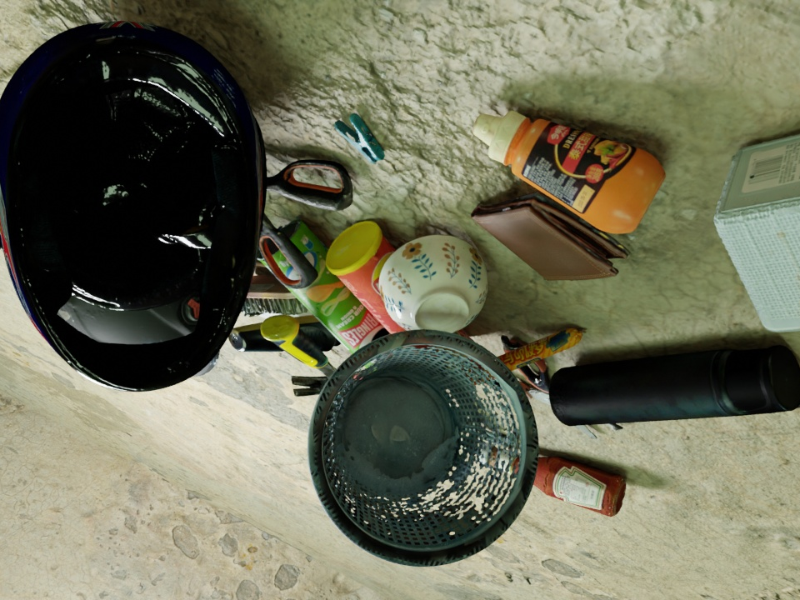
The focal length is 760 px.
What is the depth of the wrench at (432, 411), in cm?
106.8
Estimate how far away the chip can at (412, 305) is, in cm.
87.1
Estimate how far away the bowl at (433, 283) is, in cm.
78.1
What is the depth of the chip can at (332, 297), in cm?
92.1
